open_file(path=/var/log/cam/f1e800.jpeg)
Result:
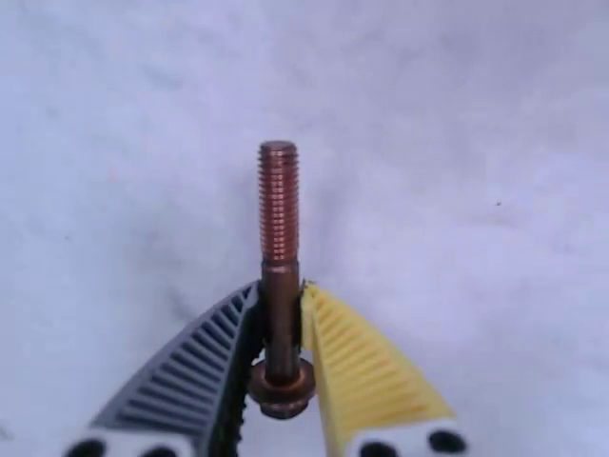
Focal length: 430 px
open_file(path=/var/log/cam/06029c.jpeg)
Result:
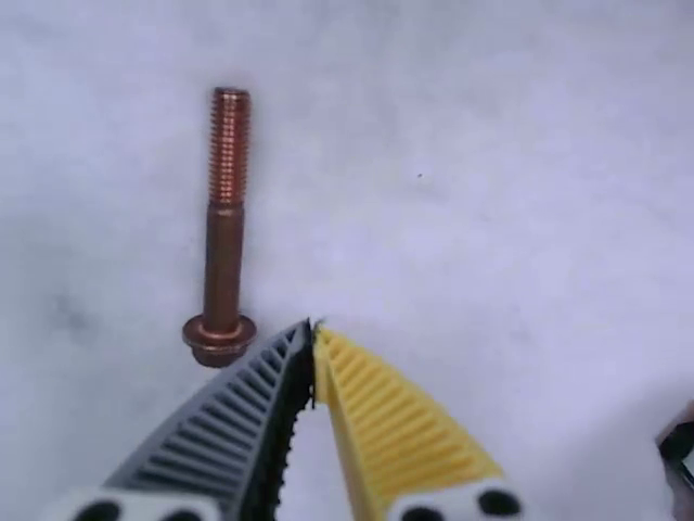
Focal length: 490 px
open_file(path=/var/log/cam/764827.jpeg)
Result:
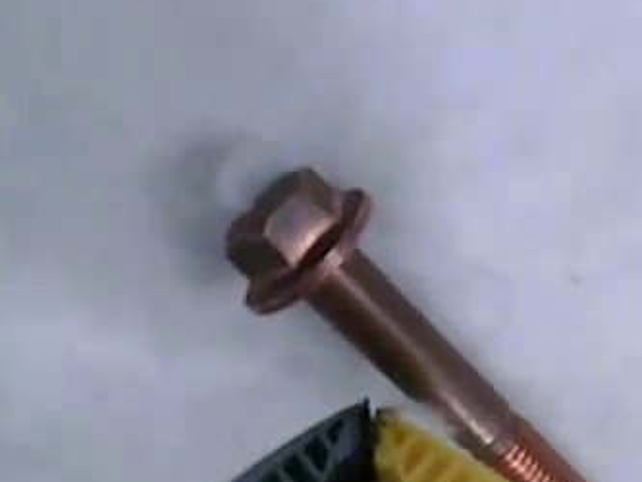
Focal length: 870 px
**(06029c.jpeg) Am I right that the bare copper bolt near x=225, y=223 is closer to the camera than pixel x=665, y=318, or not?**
Yes

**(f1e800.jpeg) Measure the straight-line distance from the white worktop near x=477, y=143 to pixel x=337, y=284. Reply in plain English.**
The 3D distance between the white worktop near x=477, y=143 and pixel x=337, y=284 comes to 0.058 m.

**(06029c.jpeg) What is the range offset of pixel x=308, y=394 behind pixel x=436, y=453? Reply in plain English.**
Along the optical axis, pixel x=308, y=394 is offset behind pixel x=436, y=453 by 0.031 m.

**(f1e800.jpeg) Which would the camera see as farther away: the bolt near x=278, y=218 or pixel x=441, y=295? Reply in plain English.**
From the camera's viewpoint, the farther of the bolt near x=278, y=218 and pixel x=441, y=295 is pixel x=441, y=295.

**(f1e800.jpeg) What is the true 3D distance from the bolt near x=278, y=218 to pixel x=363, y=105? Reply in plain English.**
The estimated distance from pixel x=363, y=105 to the bolt near x=278, y=218 is 0.038 m.

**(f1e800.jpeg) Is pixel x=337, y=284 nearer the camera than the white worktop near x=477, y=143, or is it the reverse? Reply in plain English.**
In the depth comparison of pixel x=337, y=284 and the white worktop near x=477, y=143, the closer one is the white worktop near x=477, y=143.

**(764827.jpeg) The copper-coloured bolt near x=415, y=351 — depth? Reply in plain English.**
From where the picture was taken, the copper-coloured bolt near x=415, y=351 is about 0.113 m away.

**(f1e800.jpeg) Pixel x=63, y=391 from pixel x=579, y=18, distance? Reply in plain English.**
As the crow flies, pixel x=63, y=391 to pixel x=579, y=18 is 0.209 m.

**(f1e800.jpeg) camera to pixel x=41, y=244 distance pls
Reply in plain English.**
Relative to the camera, pixel x=41, y=244 sits at a depth of 0.146 m.

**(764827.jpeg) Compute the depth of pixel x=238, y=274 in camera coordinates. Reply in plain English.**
Pixel x=238, y=274 is at a depth of 0.116 m.

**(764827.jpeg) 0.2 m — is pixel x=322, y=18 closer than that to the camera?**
Yes

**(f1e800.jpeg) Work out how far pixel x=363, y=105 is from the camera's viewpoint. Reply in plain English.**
Pixel x=363, y=105 is at a depth of 0.116 m.

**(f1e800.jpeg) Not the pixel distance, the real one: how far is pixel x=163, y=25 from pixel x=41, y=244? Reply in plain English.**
The distance of pixel x=163, y=25 from pixel x=41, y=244 is about 0.084 m.

